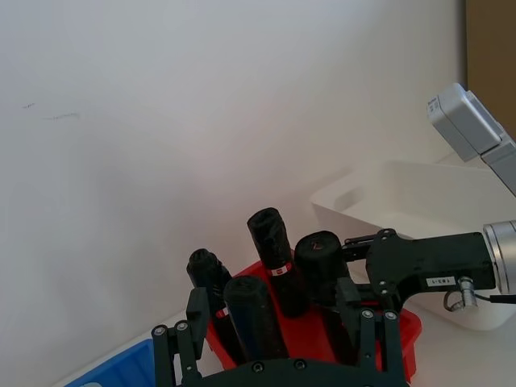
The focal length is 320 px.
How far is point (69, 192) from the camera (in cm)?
42.7
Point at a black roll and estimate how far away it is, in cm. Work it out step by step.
Position in the image: (247, 298)
Opposite edges: (235, 326), (274, 313)
Span in the image = √((274 - 235)² + (326 - 313)²) = 41 px
True span ≈ 3.8 cm
Distance = focal length · true span / span in the image = 320 · 3.8 / 41 = 29.7 cm
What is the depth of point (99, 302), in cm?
47.0
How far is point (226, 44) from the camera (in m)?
0.498
